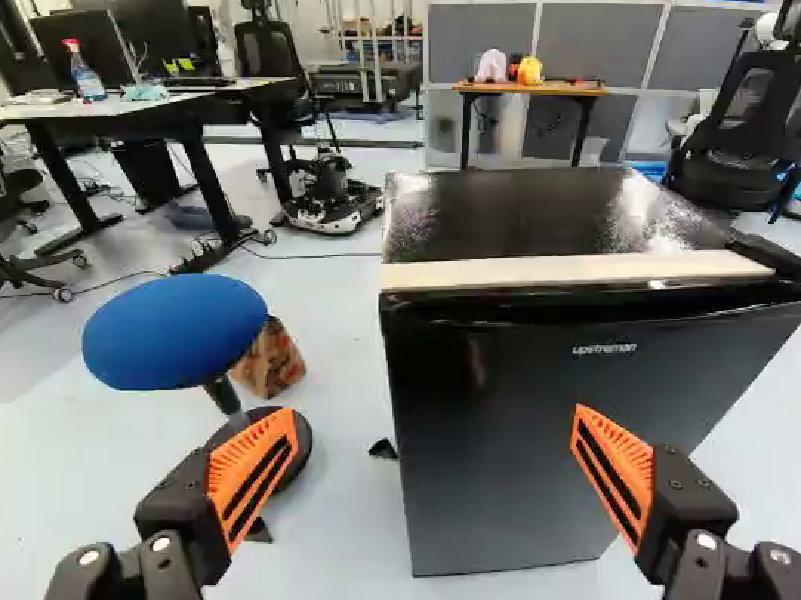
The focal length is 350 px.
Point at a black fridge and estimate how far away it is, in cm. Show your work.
Pixel: (564, 399)
Opposite edges: (386, 377), (777, 350)
Size in pixels = sqrt((777 - 386)**2 + (377 - 350)**2) = 392 px
Real size ~ 44.9 cm
Depth = focal length * real size / size in pixels = 350 * 44.9 / 392 = 40.1 cm
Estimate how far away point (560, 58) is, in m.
2.545
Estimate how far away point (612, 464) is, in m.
0.141
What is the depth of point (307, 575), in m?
0.817
